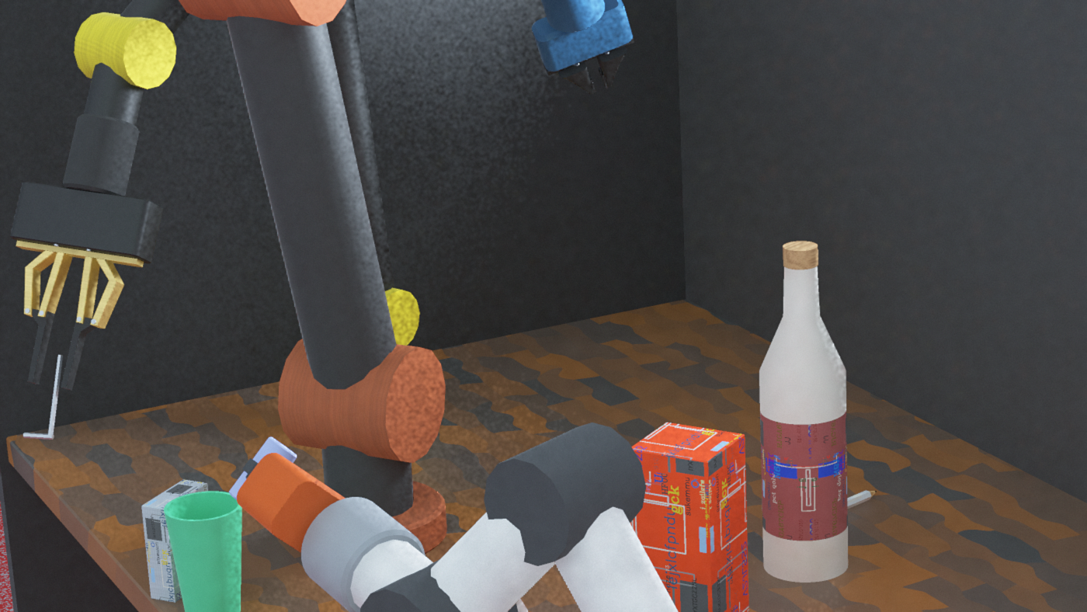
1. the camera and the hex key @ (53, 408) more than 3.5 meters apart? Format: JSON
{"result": false}
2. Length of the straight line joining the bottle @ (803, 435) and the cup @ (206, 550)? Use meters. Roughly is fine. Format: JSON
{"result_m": 0.5}
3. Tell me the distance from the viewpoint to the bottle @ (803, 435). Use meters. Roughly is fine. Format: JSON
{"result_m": 2.2}
